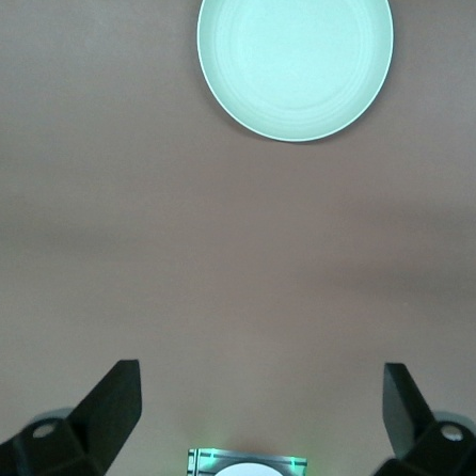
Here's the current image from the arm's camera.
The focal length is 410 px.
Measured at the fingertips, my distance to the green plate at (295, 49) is 42.4 cm.
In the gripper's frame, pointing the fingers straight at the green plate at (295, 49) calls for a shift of 1.7 cm right and 22.6 cm up.
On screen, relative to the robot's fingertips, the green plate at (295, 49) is higher.
